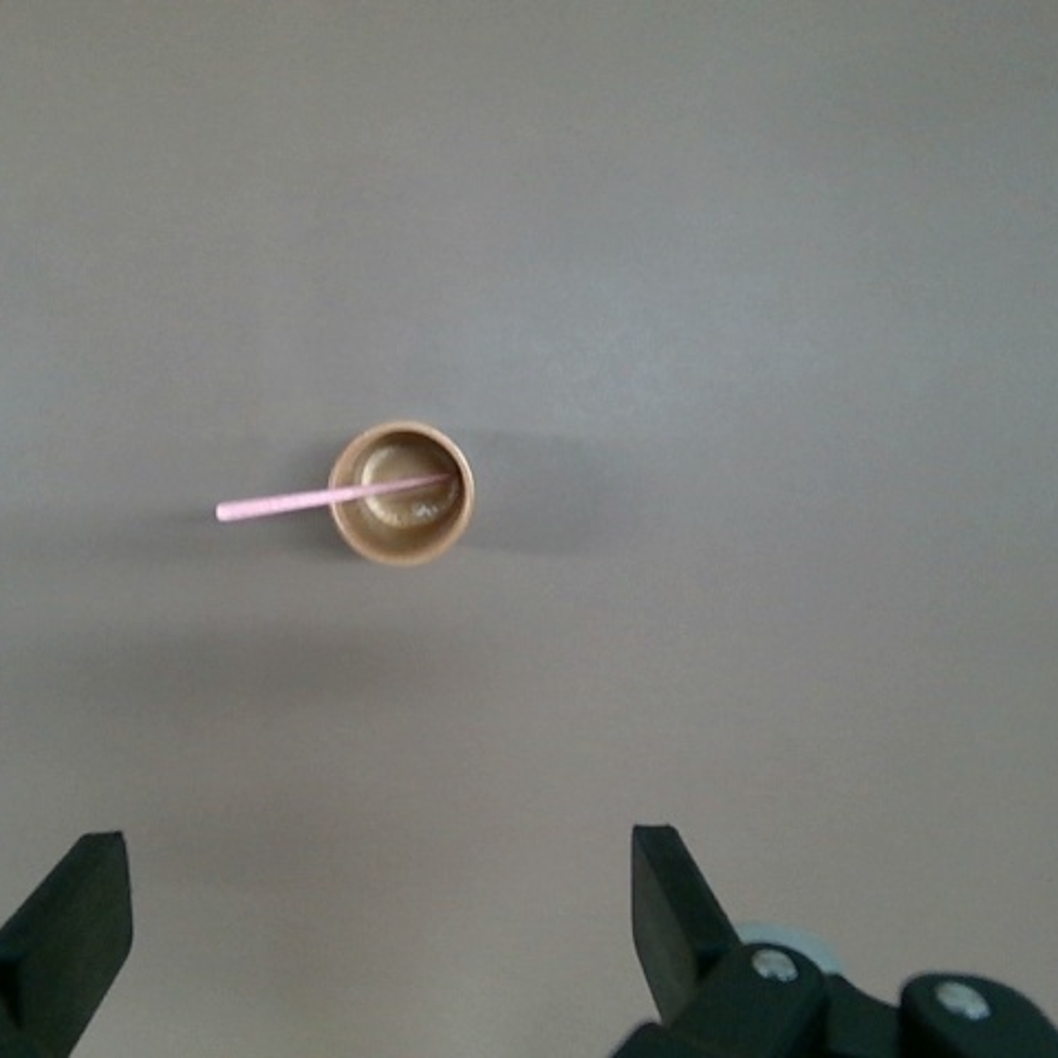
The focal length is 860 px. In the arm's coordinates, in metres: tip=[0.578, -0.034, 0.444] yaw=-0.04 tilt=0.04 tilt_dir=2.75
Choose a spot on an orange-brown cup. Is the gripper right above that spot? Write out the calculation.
Orange-brown cup: pixel (402, 503)
Going straight down, the gripper lands at: (440, 553)
Gap right in the picture ≈ -0.026 m
Gap up in the picture ≈ 0.037 m
Picture right, in the arm's axes = (cos(yaw), sin(yaw)) = (cos(-0.04), sin(-0.04)) = (0.999, -0.040)
Picture up, in the arm's axes = (-sin(yaw), cos(yaw)) = (0.040, 0.999)
Move = gap right × picture right + gap up × picture up = -0.026 × (0.999, -0.040) + 0.037 × (0.040, 0.999) = (-0.024, 0.038) m
Goal = tip + move = (0.578, -0.034) + (-0.024, 0.038) = (0.554, 0.004) m
Length of the move = √((-0.024)² + 0.038²) = 0.045 m
Lined up (within 0.02 m)? 0.045 ≥ 0.02, so no
